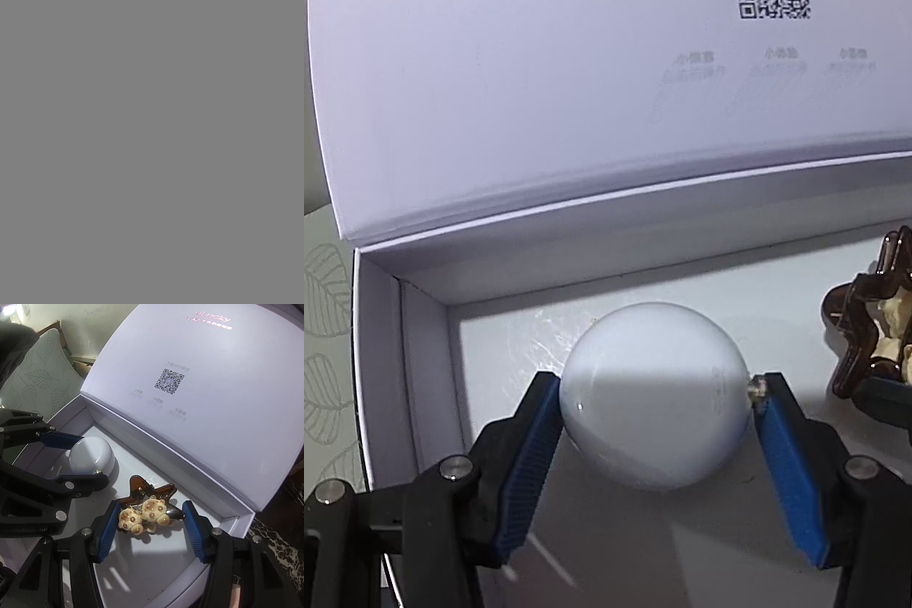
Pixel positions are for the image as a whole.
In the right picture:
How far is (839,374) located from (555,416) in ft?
0.277

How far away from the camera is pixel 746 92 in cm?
9.0

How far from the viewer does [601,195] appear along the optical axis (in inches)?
3.92

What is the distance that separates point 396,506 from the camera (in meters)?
0.075

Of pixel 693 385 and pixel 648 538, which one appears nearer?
pixel 693 385

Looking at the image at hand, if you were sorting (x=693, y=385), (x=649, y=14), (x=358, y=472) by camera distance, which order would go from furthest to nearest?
(x=358, y=472), (x=693, y=385), (x=649, y=14)

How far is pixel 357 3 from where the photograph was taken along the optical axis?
0.075 metres

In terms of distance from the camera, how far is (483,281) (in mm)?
132

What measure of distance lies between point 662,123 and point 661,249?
4.8 cm

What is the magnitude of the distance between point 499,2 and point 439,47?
0.016m

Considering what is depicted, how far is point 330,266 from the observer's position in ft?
1.555

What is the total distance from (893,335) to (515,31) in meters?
0.129

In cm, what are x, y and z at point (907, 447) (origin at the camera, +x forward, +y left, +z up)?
(13.0, -10.5, -5.6)

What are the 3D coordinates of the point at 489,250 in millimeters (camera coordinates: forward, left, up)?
(114, 31, 14)

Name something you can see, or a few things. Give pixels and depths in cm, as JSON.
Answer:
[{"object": "white light bulb", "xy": [652, 391], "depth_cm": 10.6}, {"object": "white box", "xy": [383, 346], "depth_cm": 10.5}]

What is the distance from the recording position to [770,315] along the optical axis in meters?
0.145

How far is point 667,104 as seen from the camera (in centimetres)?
9.0

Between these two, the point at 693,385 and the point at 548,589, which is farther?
the point at 548,589
